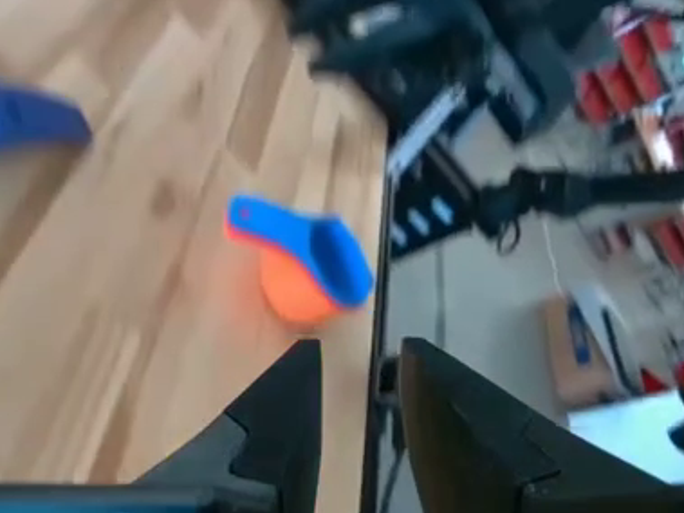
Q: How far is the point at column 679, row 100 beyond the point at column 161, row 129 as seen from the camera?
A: 3823 millimetres
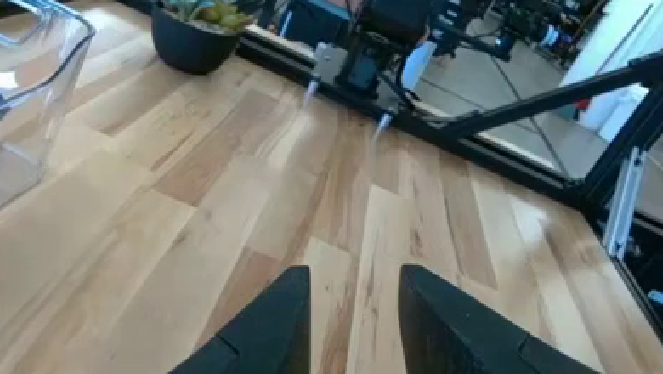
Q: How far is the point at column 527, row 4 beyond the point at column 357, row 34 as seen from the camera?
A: 3242 millimetres
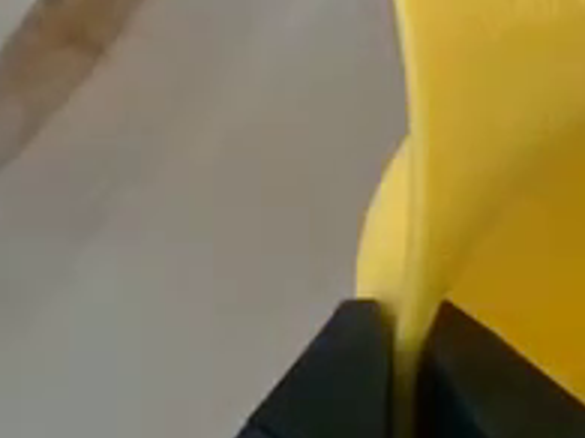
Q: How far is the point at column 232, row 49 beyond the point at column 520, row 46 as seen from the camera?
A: 109 millimetres
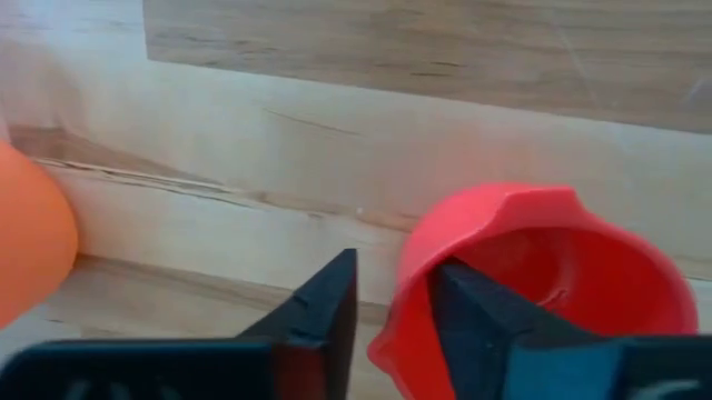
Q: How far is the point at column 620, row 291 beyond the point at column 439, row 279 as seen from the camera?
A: 33 millimetres
